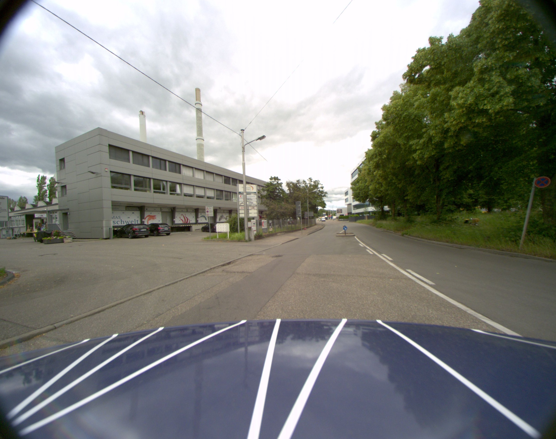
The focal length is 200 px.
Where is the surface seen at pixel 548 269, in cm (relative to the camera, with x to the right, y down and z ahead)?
(867, 154, 630)

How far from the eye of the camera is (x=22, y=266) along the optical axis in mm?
9655

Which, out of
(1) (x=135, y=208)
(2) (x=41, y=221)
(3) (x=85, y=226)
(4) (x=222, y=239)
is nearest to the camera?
(4) (x=222, y=239)

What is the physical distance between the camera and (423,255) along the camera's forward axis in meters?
9.14

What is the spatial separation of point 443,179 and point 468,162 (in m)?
3.32

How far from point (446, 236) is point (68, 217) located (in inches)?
1648

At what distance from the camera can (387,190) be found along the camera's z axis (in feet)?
73.5

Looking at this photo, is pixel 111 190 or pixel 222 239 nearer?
pixel 222 239

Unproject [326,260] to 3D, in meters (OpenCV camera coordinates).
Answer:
(2.09, 1.71, 8.54)

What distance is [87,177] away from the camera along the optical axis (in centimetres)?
2307

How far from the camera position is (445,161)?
529 inches

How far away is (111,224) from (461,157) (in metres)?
32.8

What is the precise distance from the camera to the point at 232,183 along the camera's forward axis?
42.7 meters

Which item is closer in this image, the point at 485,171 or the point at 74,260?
the point at 74,260

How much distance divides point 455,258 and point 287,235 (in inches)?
714

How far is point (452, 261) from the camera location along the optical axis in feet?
25.7

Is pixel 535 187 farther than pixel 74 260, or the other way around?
pixel 74 260

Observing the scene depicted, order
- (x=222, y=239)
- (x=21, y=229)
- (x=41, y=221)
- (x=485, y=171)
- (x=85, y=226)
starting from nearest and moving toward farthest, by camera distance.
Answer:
(x=485, y=171), (x=222, y=239), (x=85, y=226), (x=41, y=221), (x=21, y=229)

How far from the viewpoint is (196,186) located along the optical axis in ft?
112

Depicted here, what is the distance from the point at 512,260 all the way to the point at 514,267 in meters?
1.75

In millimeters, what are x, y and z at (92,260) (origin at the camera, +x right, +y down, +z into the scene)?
(-10287, 2112, 10753)

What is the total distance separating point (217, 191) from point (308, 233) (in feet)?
74.0

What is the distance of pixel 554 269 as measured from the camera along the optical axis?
6397 mm
